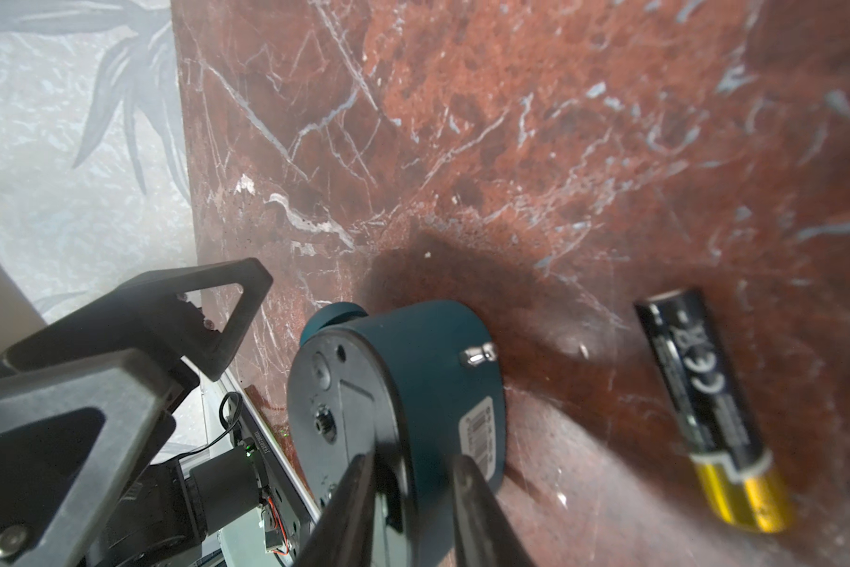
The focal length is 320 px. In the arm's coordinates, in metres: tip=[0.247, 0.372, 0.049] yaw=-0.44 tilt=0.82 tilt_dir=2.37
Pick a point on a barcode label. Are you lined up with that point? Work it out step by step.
Barcode label: at (479, 431)
Spot straight below the gripper: (413, 467)
Gap right in the image ~ 0.007 m
Gap up in the image ~ 0.003 m
Image right, in the arm's axes = (cos(yaw), sin(yaw)) = (cos(-0.44), sin(-0.44)) = (0.905, -0.426)
Image up, in the arm's axes = (-sin(yaw), cos(yaw)) = (0.426, 0.905)
Move = gap right * image right + gap up * image up = 0.007 * (0.905, -0.426) + 0.003 * (0.426, 0.905) = (0.008, 0.000) m
Target = tip + move = (0.247, 0.372) + (0.008, 0.000) = (0.255, 0.372) m
Length of the move = sqrt(0.008**2 + 0.000**2) = 0.008 m
Lined up (within 0.02 m)? 0.008 < 0.02, so yes
